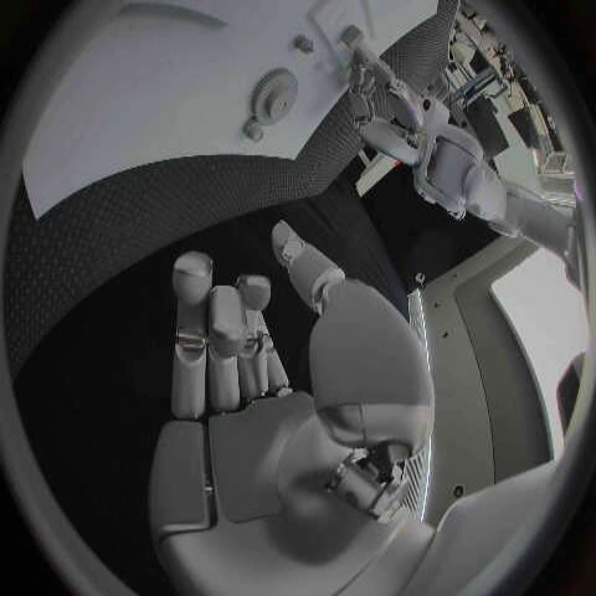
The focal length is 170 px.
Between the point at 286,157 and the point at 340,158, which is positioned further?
the point at 340,158

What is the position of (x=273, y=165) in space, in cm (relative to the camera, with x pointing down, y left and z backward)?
(-20.2, 3.8, -28.2)

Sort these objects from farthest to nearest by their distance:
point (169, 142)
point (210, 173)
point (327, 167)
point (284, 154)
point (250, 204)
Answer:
point (327, 167) > point (250, 204) > point (284, 154) > point (210, 173) > point (169, 142)

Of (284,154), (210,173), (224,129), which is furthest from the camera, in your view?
(284,154)

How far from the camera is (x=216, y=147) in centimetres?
15.4

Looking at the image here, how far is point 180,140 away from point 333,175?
0.626m

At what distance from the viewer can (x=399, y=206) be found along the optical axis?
2.323 meters

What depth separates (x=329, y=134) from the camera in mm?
306

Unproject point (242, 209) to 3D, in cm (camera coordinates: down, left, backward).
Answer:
(-15.3, 11.1, -33.6)

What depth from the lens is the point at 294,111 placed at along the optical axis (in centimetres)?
18.5

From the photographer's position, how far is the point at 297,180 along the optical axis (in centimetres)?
41.7

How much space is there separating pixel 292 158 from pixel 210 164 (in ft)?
0.626

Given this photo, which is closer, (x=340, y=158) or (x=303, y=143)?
(x=303, y=143)

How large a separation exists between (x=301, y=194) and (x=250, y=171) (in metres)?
0.325

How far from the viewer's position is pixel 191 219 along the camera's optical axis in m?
0.226

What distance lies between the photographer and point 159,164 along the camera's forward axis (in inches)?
4.48

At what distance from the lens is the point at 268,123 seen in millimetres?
162

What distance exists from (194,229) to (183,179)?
0.107m

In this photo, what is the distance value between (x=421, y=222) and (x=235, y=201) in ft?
10.261

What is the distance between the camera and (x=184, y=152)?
126 millimetres

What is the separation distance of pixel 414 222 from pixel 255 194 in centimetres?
305.6

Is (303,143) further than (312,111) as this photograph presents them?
Yes

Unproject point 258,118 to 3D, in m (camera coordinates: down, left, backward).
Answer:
(-0.164, 0.040, -0.147)
